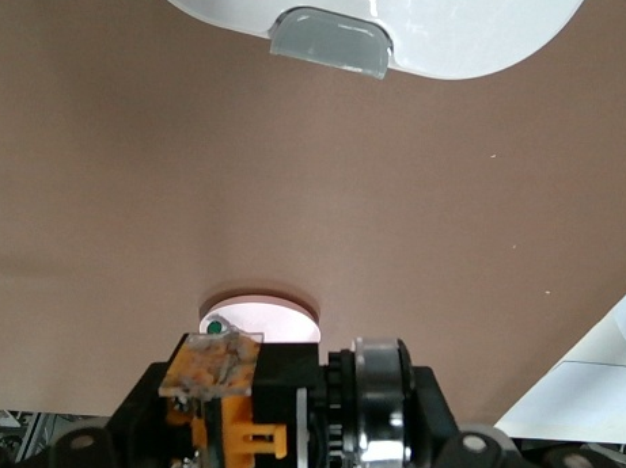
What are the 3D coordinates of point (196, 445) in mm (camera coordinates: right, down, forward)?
(-30, 54, 136)

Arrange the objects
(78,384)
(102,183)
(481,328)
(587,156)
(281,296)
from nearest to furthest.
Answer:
(587,156), (102,183), (281,296), (481,328), (78,384)

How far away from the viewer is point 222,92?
0.482 meters

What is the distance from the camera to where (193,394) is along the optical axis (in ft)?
0.440

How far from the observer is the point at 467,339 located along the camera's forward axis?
83.2 cm

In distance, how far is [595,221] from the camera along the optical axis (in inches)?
23.96

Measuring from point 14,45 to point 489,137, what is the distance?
0.444 metres

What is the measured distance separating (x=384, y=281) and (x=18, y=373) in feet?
2.314

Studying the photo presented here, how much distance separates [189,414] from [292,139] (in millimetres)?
411

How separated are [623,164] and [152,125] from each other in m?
0.485

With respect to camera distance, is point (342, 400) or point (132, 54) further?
point (132, 54)

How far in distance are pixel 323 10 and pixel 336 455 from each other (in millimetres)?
208

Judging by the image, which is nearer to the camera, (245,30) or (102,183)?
(245,30)

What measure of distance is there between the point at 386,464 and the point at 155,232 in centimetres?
54.9

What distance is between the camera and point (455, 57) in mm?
280

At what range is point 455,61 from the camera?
28.2 centimetres

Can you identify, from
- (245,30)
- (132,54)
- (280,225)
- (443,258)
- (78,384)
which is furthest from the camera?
(78,384)

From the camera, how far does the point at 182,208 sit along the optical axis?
607 mm

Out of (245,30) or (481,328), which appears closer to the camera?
(245,30)

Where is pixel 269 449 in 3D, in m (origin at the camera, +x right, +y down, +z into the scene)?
(-0.011, 0.053, 0.133)

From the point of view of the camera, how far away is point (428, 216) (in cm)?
60.8

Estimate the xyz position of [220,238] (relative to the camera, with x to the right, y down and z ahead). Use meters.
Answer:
(-0.113, 0.004, 0.648)

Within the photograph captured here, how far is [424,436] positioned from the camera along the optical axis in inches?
5.03
